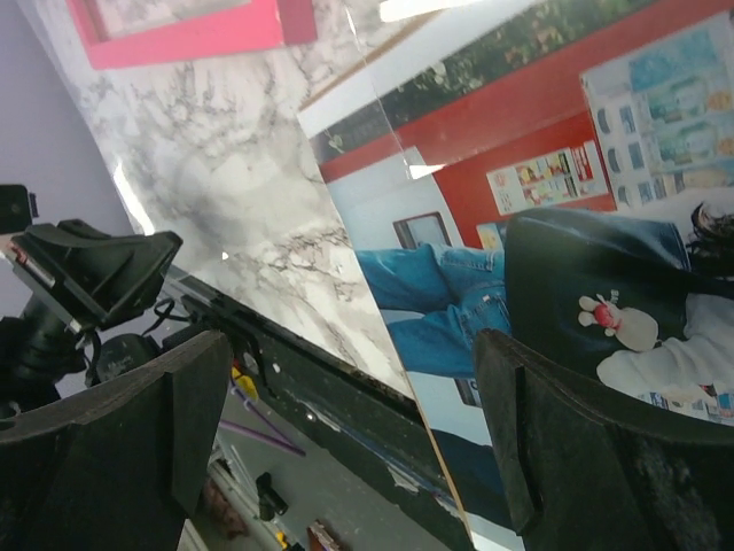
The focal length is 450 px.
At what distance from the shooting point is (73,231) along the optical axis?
0.38m

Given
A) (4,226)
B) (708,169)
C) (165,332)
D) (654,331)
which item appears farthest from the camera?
(165,332)

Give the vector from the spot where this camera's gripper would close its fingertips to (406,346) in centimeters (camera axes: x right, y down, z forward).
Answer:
(2.7, 2.0, 11.7)

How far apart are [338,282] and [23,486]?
0.25 m

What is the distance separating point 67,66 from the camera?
22.06 inches

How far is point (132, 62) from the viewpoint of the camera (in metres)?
0.35

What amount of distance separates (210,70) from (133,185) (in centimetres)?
33.1

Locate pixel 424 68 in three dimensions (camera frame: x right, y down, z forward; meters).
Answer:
(0.022, -0.083, 0.177)

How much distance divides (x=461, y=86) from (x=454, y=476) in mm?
236

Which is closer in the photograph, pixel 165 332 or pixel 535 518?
pixel 535 518

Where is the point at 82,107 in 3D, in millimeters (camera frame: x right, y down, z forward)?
(-385, -228, 594)

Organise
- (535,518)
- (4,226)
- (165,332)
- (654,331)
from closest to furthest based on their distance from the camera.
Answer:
1. (535,518)
2. (654,331)
3. (4,226)
4. (165,332)

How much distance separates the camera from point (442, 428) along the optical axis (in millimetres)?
278

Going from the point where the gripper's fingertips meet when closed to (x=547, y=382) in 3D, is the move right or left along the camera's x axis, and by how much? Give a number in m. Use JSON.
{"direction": "right", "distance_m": 0.043}

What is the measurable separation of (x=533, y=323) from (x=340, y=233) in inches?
5.31

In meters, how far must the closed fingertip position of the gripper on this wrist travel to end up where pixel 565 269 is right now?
0.09

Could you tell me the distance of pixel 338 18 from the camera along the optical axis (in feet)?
0.67

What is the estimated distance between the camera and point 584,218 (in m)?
0.15

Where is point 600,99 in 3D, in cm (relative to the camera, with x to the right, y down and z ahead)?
(7.0, -5.4, 13.5)

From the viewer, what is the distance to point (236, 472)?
3.125 feet

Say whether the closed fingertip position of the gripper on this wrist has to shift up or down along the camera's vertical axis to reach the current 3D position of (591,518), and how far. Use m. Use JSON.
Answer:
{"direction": "down", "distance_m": 0.019}

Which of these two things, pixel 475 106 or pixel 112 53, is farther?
pixel 112 53

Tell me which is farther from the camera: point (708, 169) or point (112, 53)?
point (112, 53)

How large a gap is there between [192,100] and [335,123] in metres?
0.18

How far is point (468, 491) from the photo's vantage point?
285mm

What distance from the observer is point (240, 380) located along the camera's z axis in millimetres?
584

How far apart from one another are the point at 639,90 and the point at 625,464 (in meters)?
0.11
